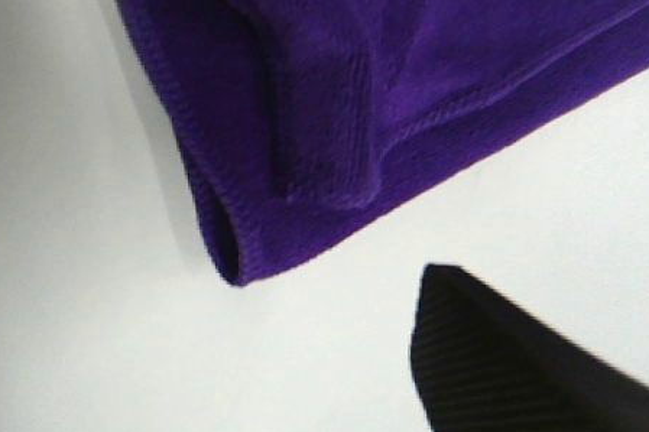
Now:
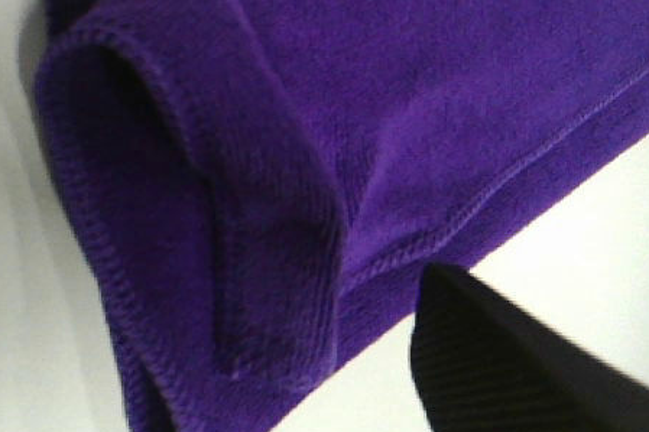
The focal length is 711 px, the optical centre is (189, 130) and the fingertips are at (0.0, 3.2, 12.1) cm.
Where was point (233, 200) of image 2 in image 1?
[274, 39]
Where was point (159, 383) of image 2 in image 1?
[219, 191]
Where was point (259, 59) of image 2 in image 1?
out of view
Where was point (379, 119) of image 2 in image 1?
out of view
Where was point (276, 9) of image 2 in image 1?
out of view
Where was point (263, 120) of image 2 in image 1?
out of view
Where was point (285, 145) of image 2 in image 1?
out of view
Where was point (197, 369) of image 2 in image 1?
[255, 190]
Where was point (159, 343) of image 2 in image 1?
[219, 160]
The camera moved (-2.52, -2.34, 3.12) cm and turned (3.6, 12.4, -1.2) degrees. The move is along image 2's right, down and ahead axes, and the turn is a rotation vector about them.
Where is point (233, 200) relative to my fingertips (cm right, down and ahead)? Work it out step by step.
Match in image 1: (274, 39)
Lens distortion: small
Corrected for the turn = (274, 39) rotated by (-3.6, -12.4, 1.2) degrees = (121, 85)
Parallax in y = 85 - 200 = -115 px
Pixels from centre = 85 - 130 = -45 px
Depth = (focal length * move down - pixels from centre * move ahead) / parallax = (711 * (-2.34) - (-45) * 3.12) / (-115) = (-1663.74 - (-140.4)) / (-115) = -1523.34 / (-115) = 13.2 cm
Right of the camera = (x - centre x) * depth / focal length = (233 - 189) * 13.2 / 711 = 0.8 cm
Down from the camera = (y - centre y) * depth / focal length = (200 - 130) * 13.2 / 711 = 1.3 cm
From the fingertips = (right, down, depth) - fingertips = (0.8, 1.3, 13.2) - (0.0, 3.2, 12.1) = (0.8, -1.9, 1.1) cm
Between the fingers? no
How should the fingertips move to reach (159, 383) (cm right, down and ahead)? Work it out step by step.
Match in image 1: (219, 191)
Lens distortion: small
Corrected for the turn = (219, 191) rotated by (-3.6, -12.4, 1.2) degrees = (62, 237)
Parallax in y = 237 - 383 = -146 px
Pixels from centre = 237 - 130 = 107 px
Depth = (focal length * move down - pixels from centre * move ahead) / parallax = (711 * (-2.34) - 107 * 3.12) / (-146) = (-1663.74 - 333.84) / (-146) = -1997.58 / (-146) = 13.7 cm
Right of the camera = (x - centre x) * depth / focal length = (159 - 189) * 13.7 / 711 = -0.6 cm
Down from the camera = (y - centre y) * depth / focal length = (383 - 130) * 13.7 / 711 = 4.9 cm
From the fingertips = (right, down, depth) - fingertips = (-0.6, 4.9, 13.7) - (0.0, 3.2, 12.1) = (-0.6, 1.7, 1.6) cm
Between the fingers? no
